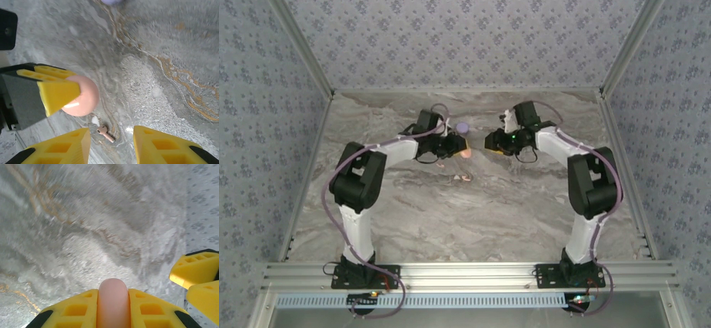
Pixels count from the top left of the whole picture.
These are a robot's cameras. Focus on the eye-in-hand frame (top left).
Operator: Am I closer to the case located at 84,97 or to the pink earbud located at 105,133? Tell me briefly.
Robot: closer: the case
